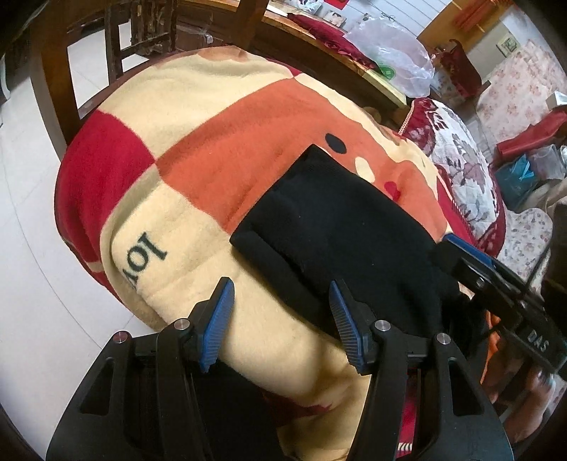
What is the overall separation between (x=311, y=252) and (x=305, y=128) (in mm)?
158

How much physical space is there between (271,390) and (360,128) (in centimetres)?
32.8

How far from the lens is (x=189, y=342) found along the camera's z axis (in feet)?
0.230

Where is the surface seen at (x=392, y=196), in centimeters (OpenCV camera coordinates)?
(13.6, -4.2, 23.9)

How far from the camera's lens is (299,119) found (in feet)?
0.744

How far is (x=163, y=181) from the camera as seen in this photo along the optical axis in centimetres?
14.3

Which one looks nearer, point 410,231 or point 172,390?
point 172,390

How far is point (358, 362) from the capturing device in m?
0.067

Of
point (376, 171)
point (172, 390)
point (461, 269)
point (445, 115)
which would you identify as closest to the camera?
point (172, 390)

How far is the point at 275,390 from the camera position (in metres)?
0.120

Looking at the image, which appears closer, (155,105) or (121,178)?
(121,178)

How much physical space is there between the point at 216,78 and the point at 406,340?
0.878 ft

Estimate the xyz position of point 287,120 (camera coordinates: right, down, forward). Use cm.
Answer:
(0.8, -12.2, 21.8)

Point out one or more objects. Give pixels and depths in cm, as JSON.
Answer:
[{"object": "pants", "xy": [347, 227], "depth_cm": 16.2}, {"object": "checked fleece blanket", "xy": [198, 199], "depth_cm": 15.0}]

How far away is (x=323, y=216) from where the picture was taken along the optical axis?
15.7 cm

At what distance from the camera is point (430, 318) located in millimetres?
148

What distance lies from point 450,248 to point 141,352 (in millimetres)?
175

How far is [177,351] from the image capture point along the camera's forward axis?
0.061m
